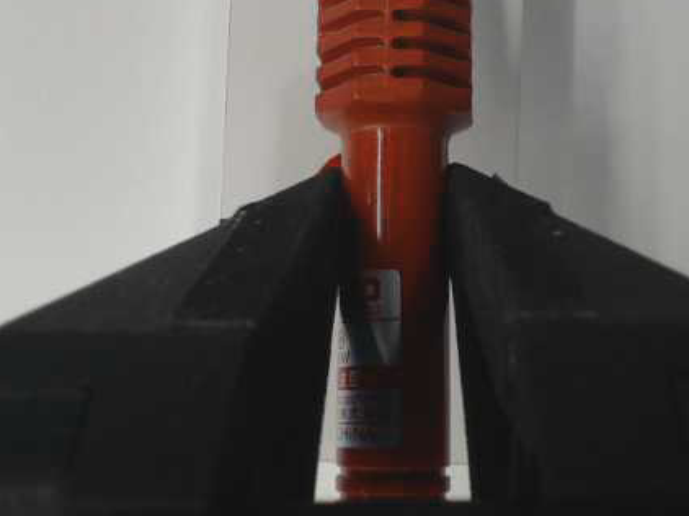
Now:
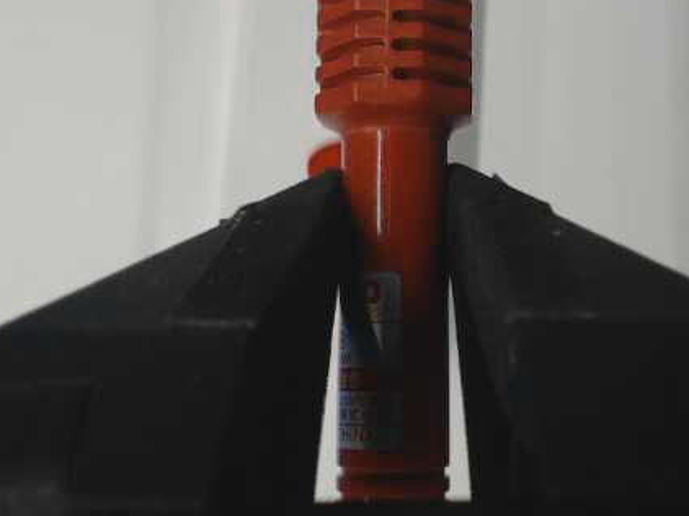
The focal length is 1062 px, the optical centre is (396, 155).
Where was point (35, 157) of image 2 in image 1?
out of view
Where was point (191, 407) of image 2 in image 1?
on the gripper
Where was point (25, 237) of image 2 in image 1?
out of view
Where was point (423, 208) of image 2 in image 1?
moved
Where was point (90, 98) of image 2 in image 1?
out of view
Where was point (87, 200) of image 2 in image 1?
out of view
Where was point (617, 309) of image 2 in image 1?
on the gripper
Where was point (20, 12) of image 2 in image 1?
out of view
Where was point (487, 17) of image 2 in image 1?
out of view
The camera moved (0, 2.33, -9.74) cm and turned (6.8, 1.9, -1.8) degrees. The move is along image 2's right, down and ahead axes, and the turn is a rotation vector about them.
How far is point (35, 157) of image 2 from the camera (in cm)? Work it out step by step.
Same point in image 1: out of view, so can't triangulate
Depth by eye ≈ 30.3 cm
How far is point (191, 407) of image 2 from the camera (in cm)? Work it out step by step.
Same point in image 1: it moves with the camera, so can't triangulate
Depth by eye ≈ 7.3 cm
